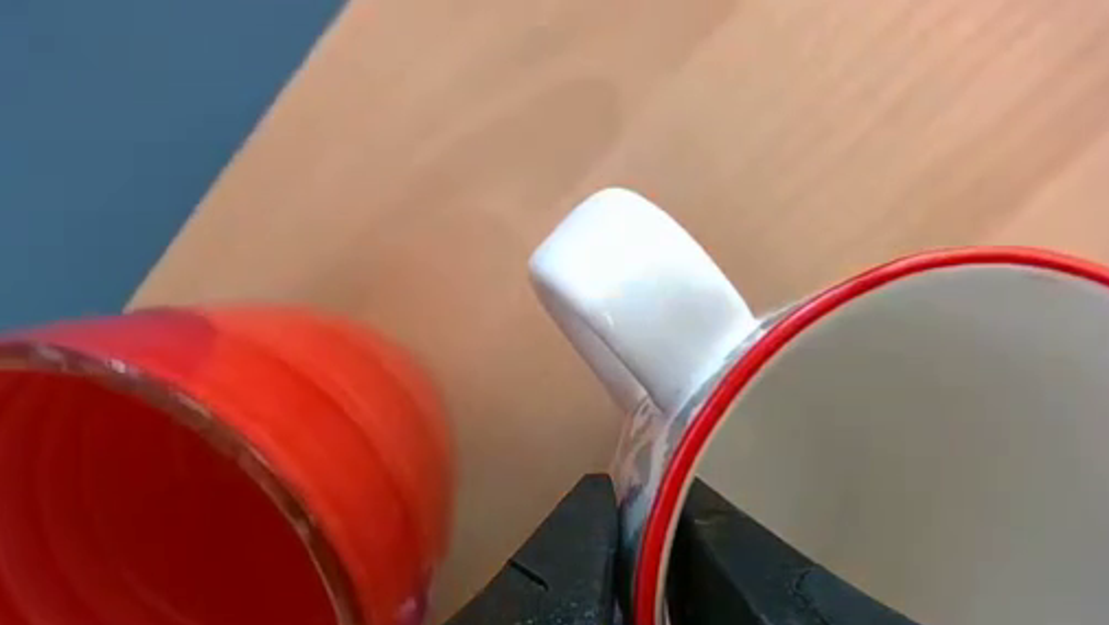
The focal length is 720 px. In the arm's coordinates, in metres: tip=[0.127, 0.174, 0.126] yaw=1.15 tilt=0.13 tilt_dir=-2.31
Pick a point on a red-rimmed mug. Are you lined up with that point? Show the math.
Red-rimmed mug: at (987, 483)
Going straight down, the gripper lands at: (655, 516)
Offset right in the image ≈ 0.054 m
Offset up in the image ≈ 0.001 m
Image right, in the arm's axes = (cos(yaw), sin(yaw)) = (cos(1.15), sin(1.15)) = (0.408, 0.913)
Image up, in the arm's axes = (-sin(yaw), cos(yaw)) = (-0.913, 0.408)
Move = offset right × image right + offset up × image up = 0.054 × (0.408, 0.913) + 0.001 × (-0.913, 0.408) = (0.021, 0.050) m
Target = tip + move = (0.127, 0.174) + (0.021, 0.050) = (0.148, 0.224) m
Length of the move = √(0.021² + 0.050²) = 0.054 m
Lined up (within 0.02 m)? 0.054 ≥ 0.02, so no
